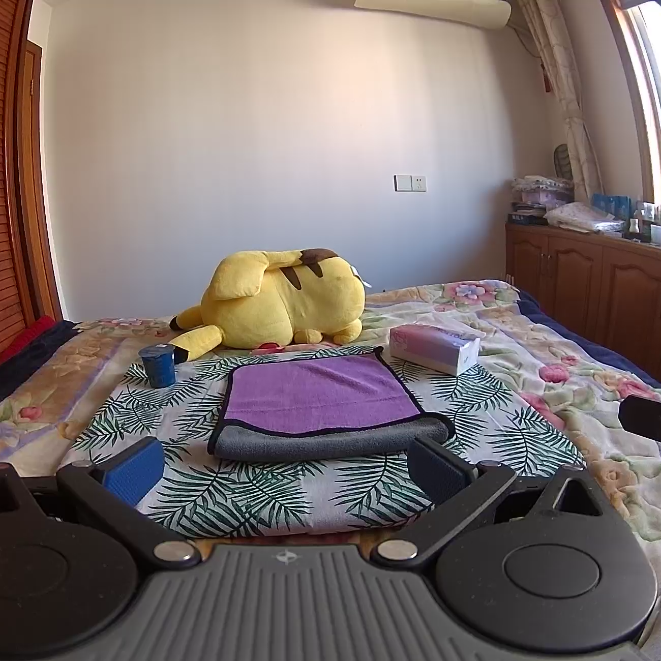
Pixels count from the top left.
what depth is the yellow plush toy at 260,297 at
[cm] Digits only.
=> 83.4
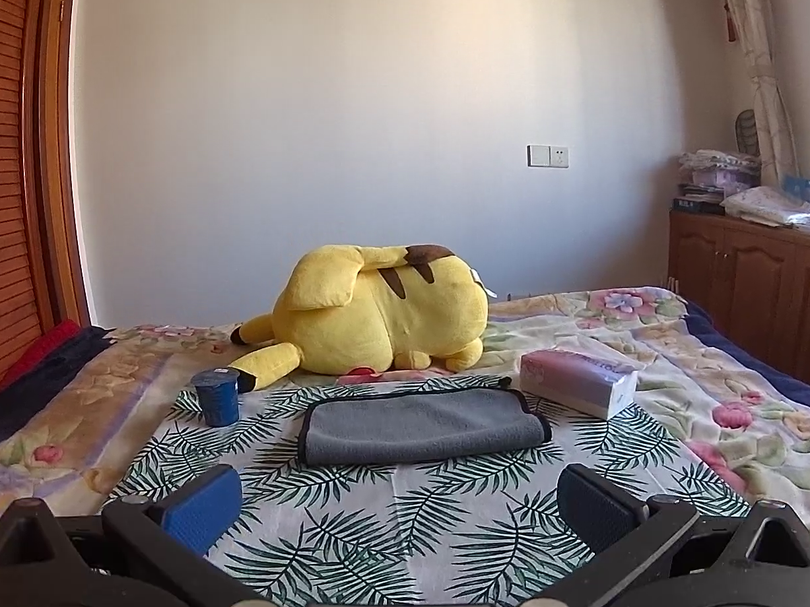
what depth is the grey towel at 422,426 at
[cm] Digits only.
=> 60.5
